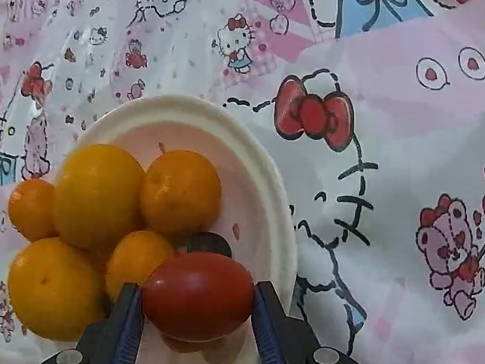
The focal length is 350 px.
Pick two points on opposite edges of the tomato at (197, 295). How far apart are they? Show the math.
Real span: about 3.2 cm
Endpoints: (197, 252), (197, 342)
Span in pixels = 342 - 252 = 90 px
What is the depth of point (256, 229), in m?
0.16
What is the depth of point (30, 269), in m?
0.18
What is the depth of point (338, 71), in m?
0.14
